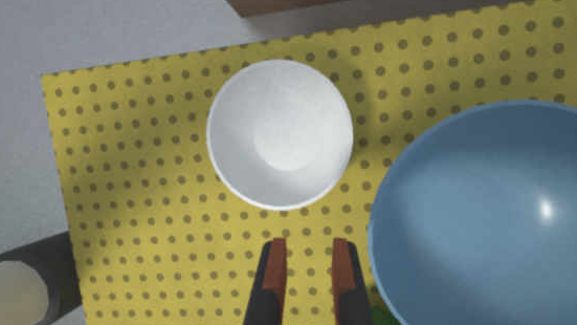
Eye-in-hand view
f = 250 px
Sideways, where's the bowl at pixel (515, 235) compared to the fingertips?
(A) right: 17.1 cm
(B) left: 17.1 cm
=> (A) right: 17.1 cm
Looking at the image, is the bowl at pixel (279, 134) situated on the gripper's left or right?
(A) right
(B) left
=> (B) left
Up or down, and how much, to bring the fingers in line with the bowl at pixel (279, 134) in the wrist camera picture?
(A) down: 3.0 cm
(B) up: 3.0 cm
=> (B) up: 3.0 cm
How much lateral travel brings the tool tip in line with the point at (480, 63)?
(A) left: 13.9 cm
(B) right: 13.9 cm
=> (B) right: 13.9 cm
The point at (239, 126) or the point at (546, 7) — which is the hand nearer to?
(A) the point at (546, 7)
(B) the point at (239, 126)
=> (B) the point at (239, 126)
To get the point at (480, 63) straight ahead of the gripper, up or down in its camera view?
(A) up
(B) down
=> (A) up
